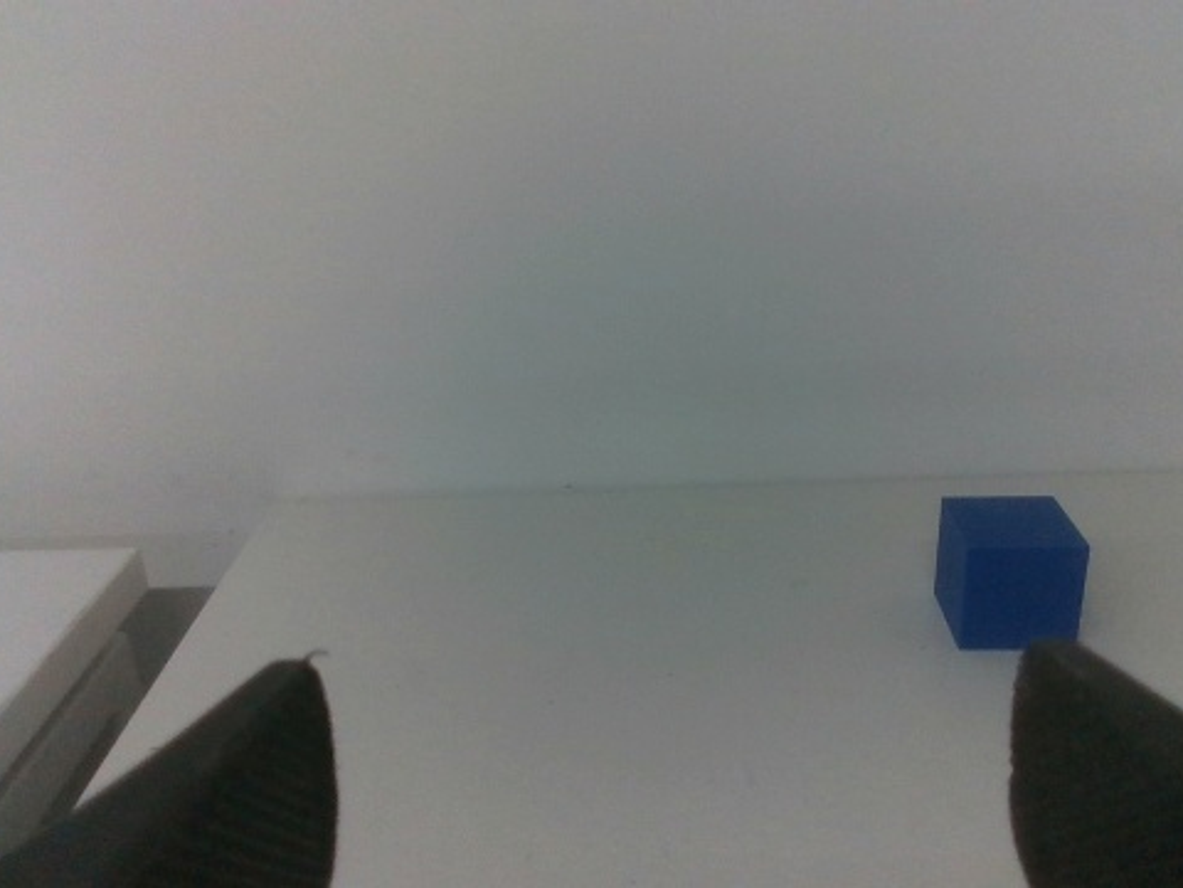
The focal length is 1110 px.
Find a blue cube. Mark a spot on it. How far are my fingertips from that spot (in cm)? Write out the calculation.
Where the fingertips would meet: pixel (672, 735), depth ≈ 11.9 cm
Blue cube: pixel (1006, 568), depth ≈ 46.2 cm
Ahead = object depth - fingertip depth = 46.2 - 11.9 = 34.3 cm
Right of the fingertips ≈ 15.0 cm
Down from the fingertips ≈ 2.0 cm
Distance = sqrt(ahead^2 + right^2 + down^2) = sqrt(34.3^2 + 15.0^2 + 2.0^2) = 37.5 cm
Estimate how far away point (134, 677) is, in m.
0.583
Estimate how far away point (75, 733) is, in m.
0.523
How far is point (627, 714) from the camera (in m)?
0.453
